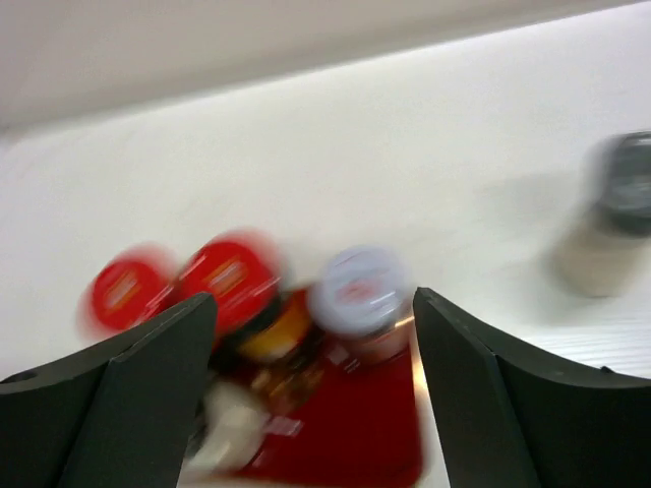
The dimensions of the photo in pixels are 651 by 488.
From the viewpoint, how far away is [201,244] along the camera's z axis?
451 mm

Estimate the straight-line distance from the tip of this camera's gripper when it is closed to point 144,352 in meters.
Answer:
0.07

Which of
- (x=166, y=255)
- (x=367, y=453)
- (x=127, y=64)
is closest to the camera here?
(x=367, y=453)

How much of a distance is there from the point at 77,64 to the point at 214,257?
510 millimetres

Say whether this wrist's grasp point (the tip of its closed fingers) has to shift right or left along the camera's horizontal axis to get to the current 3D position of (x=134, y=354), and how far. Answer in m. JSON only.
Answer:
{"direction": "left", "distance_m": 0.037}

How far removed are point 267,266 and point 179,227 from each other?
26.2cm

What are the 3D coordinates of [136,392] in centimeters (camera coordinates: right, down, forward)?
(-4.2, 3.2, 8.8)

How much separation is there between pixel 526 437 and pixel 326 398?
29.0 cm

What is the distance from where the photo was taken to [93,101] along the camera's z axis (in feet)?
2.09

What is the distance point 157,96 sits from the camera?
614 mm

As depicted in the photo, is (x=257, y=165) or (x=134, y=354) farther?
(x=257, y=165)

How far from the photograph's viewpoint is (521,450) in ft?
0.22

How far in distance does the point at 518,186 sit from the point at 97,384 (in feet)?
1.31

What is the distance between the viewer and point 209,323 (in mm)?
139

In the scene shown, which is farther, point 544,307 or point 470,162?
point 470,162

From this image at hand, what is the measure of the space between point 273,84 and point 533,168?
35.6 cm

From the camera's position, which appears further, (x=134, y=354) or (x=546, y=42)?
(x=546, y=42)

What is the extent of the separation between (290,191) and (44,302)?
32.1 centimetres

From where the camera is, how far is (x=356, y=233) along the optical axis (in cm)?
40.9

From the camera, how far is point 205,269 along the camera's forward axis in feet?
0.86

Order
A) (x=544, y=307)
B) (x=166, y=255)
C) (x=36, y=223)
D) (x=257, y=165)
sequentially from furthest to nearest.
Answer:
(x=36, y=223) > (x=257, y=165) > (x=166, y=255) > (x=544, y=307)

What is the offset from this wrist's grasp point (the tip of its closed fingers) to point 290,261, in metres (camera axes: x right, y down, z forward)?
(-0.033, -0.005, 0.263)

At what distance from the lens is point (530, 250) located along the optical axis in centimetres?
35.7

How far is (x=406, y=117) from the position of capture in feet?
1.53

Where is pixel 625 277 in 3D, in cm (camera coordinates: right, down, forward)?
(22.6, 2.2, 29.9)

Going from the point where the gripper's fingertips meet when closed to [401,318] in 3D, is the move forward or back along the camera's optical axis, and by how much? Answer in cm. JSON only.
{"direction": "forward", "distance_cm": 13.7}

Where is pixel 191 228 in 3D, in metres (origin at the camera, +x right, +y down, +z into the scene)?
(-0.158, -0.023, 0.466)
